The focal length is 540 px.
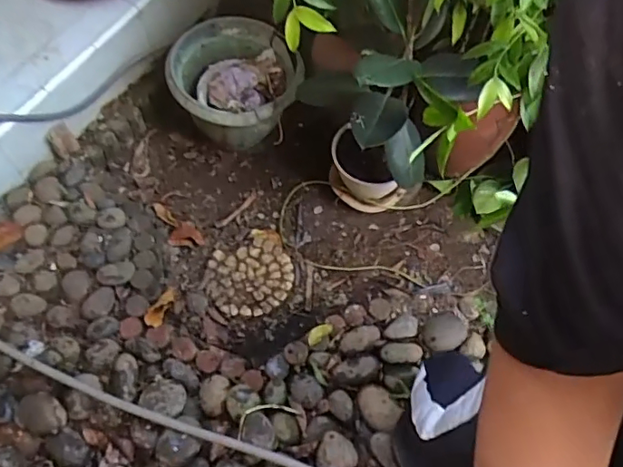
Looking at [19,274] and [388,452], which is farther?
[19,274]

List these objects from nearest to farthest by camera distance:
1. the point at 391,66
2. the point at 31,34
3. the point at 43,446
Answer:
1. the point at 391,66
2. the point at 43,446
3. the point at 31,34

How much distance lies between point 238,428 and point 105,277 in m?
0.51

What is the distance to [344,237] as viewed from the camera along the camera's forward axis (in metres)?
1.58

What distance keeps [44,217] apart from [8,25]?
1.946 feet

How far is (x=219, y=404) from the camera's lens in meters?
1.25

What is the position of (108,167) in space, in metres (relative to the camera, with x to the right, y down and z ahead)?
(-0.610, -0.199, 1.606)

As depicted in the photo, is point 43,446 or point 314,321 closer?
point 43,446

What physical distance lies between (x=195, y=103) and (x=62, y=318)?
0.64 m

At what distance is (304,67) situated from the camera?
140.2cm

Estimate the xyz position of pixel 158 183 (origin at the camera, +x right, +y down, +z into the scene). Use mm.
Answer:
(-478, -156, 1671)

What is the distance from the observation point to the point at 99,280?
4.467ft

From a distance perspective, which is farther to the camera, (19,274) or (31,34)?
(31,34)

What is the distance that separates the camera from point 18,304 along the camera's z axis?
1.34m

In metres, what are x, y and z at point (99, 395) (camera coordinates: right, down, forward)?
(-0.469, 0.358, 1.190)

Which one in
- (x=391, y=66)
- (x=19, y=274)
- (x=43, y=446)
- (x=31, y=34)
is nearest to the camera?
(x=391, y=66)

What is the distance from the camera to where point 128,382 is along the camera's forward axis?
1.25 meters

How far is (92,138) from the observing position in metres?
1.58

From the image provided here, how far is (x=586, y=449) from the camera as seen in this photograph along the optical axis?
0.36 m

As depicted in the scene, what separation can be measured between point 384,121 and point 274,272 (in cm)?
52.1

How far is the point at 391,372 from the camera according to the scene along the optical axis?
1262 millimetres

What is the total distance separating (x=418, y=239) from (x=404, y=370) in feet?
1.47

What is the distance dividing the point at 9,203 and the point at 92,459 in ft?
2.41
